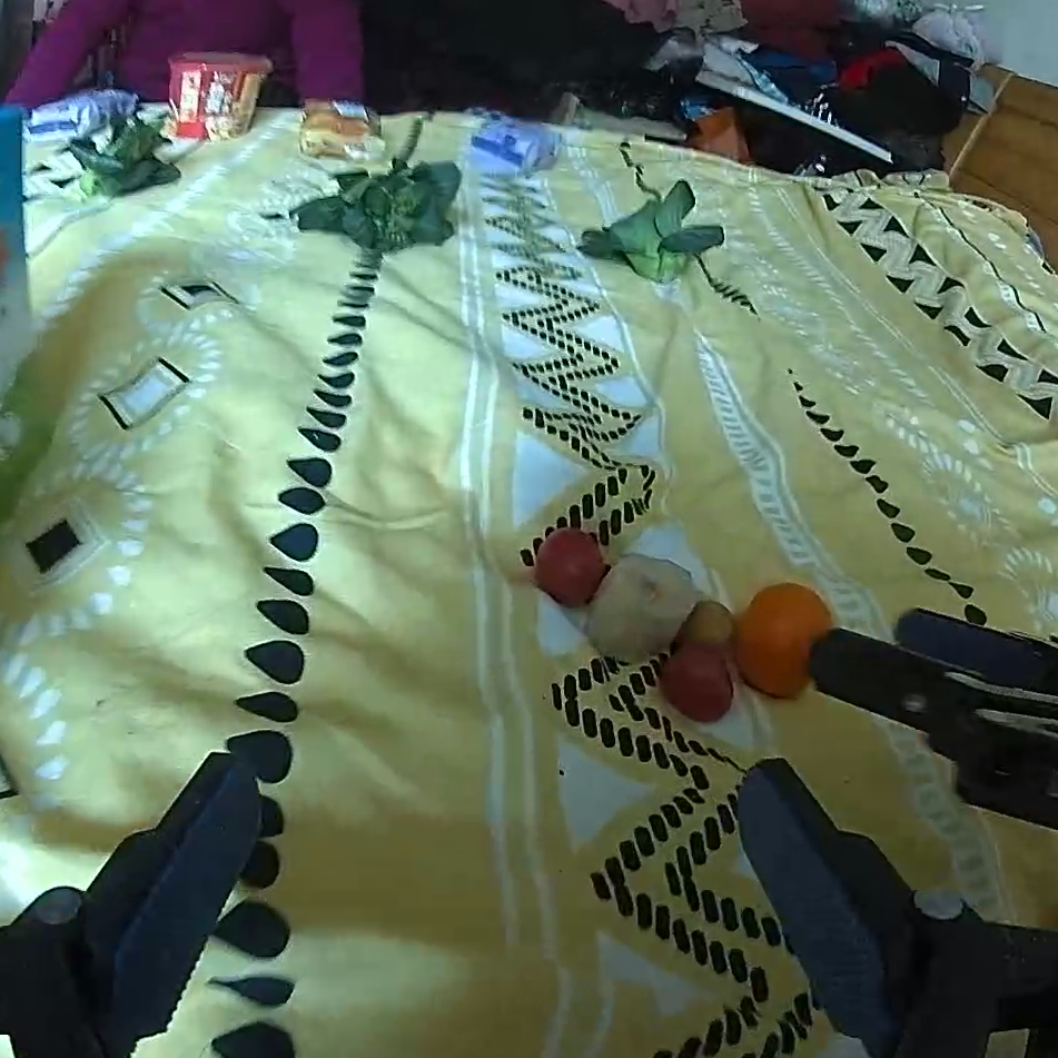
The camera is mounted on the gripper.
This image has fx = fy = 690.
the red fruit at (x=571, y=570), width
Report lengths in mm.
I'd estimate 27 mm.
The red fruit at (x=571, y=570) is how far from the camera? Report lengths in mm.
Around 254 mm.
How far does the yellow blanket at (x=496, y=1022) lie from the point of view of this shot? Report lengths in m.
Somewhere near 0.136 m.
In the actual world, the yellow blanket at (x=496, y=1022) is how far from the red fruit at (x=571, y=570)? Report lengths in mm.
About 161 mm.
